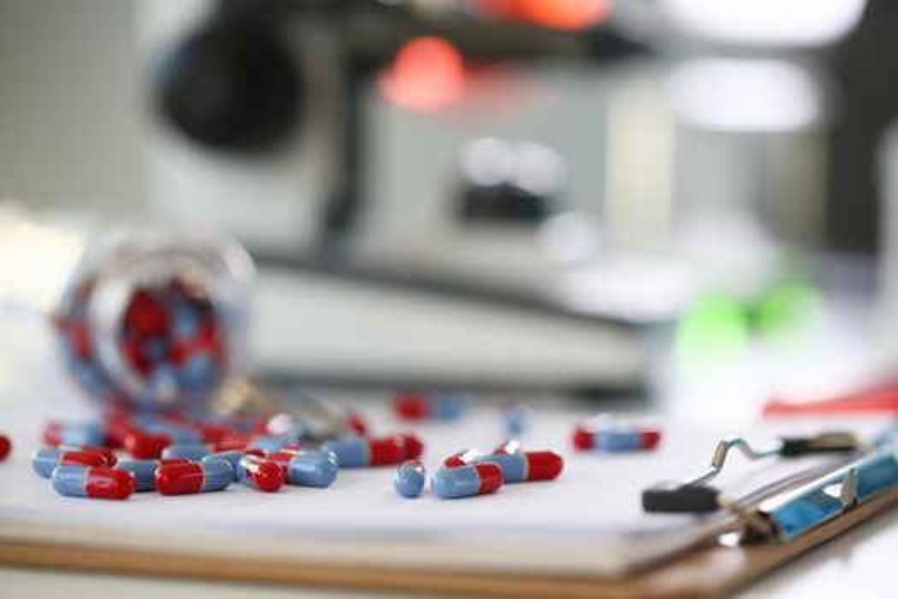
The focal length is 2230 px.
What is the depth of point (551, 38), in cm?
101.5
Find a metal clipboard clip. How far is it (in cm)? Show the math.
Location: (794, 500)
Edges: (643, 505), (897, 471)
Size in the image = √((897 − 643)² + (505 − 471)²) = 256 px
Real size ≈ 5.9 cm
Depth = focal length × real size / size in the image = 2230 × 5.9 / 256 = 51.4 cm
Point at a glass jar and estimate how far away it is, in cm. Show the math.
Location: (156, 317)
Edges: (69, 370), (250, 259)
Size in the image = √((250 − 69)² + (370 − 259)²) = 212 px
Real size ≈ 6.8 cm
Depth = focal length × real size / size in the image = 2230 × 6.8 / 212 = 71.5 cm
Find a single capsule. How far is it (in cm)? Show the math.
Location: (93, 481)
Edges: (52, 478), (135, 485)
Size in the image = √((135 − 52)² + (485 − 478)²) = 83 px
Real size ≈ 1.9 cm
Depth = focal length × real size / size in the image = 2230 × 1.9 / 83 = 51.0 cm
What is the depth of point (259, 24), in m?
1.016
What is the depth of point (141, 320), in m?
0.700
